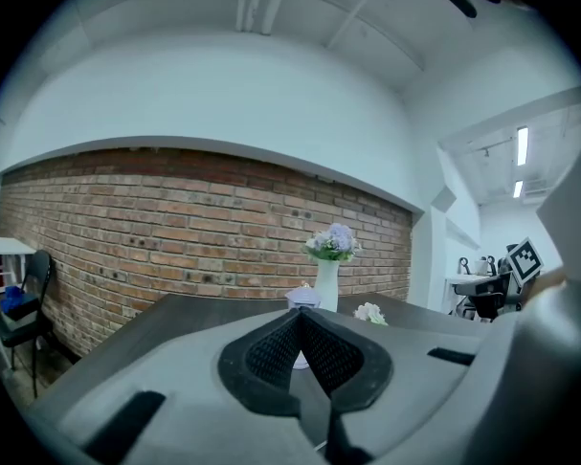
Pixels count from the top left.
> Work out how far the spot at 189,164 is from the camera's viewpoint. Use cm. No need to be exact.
It's roughly 59 centimeters from the lens.
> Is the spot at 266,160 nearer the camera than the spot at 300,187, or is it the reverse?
It's the spot at 266,160.
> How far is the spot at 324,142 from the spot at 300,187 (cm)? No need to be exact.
Looks like 27 centimeters.
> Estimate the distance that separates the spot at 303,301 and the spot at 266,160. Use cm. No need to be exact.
Looks like 64 centimeters.
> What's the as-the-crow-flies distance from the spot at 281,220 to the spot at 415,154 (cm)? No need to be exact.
Somewhere around 144 centimeters.
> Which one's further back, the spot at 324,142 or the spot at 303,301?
The spot at 324,142 lies farther out.
